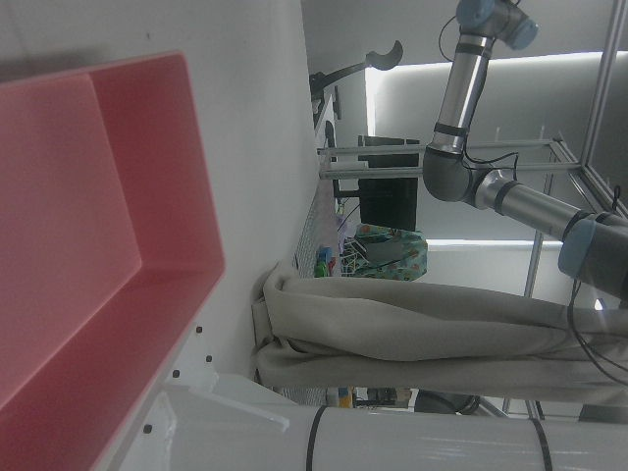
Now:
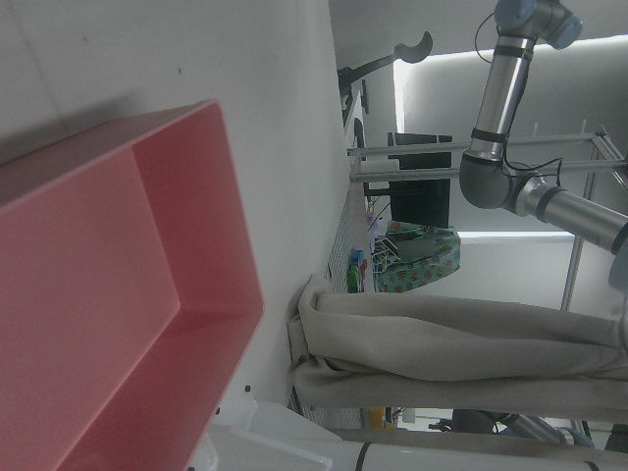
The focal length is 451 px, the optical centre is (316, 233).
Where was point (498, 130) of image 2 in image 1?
[459, 125]
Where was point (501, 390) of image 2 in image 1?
[457, 369]
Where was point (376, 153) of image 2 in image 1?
[346, 153]
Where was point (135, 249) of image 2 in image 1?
[97, 199]
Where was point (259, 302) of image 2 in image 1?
[220, 260]
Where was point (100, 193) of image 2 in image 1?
[63, 137]
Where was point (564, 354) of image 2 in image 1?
[517, 335]
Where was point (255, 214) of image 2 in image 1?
[221, 190]
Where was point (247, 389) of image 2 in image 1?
[209, 359]
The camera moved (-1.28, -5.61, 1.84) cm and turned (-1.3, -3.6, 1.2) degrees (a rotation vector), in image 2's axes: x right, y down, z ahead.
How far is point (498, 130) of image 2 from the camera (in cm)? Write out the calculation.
In image 1: (459, 125)
Lens distortion: small
Without the rotation = (459, 125) rotated by (1.3, 3.6, -1.2) degrees = (489, 108)
Parallax in y = 108 - 130 = -22 px
Pixels from centre = 108 - 233 = -125 px
Depth = (focal length * move down - pixels from centre * move ahead) / parallax = (451 * (-5.61) - (-125) * 1.84) / (-22) = (-2530.11 - (-230)) / (-22) = -2300.11 / (-22) = 104.6 cm
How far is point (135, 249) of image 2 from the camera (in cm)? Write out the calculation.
In image 1: (97, 199)
Lens distortion: small
Without the rotation = (97, 199) rotated by (1.3, 3.6, -1.2) degrees = (130, 194)
Parallax in y = 194 - 249 = -55 px
Pixels from centre = 194 - 233 = -39 px
Depth = (focal length * move down - pixels from centre * move ahead) / parallax = (451 * (-5.61) - (-39) * 1.84) / (-55) = (-2530.11 - (-71.76)) / (-55) = -2458.35 / (-55) = 44.7 cm
